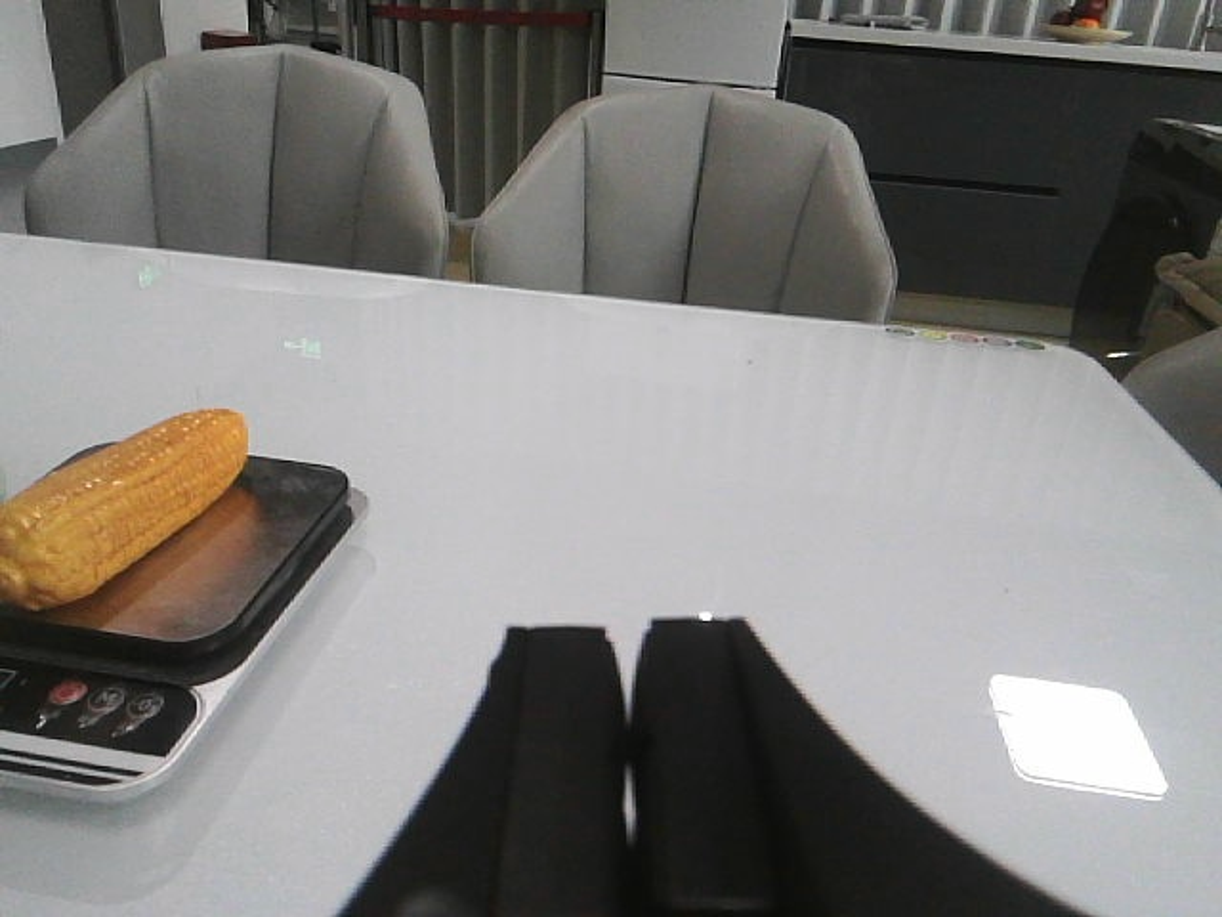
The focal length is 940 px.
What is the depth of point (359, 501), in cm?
48.8
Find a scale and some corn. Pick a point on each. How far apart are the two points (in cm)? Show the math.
Scale: pixel (117, 677), depth ≈ 34.3 cm
Corn: pixel (83, 524), depth ≈ 34.8 cm
Gap in the image plane ≈ 5.7 cm
Depth gap = 34.8 - 34.3 = 0.5 cm
Straight-line distance = sqrt(gap in the image plane^2 + depth gap^2) = sqrt(5.7^2 + 0.5^2) = 5.7 cm
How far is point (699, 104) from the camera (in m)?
1.139
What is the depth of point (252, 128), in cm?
117.2
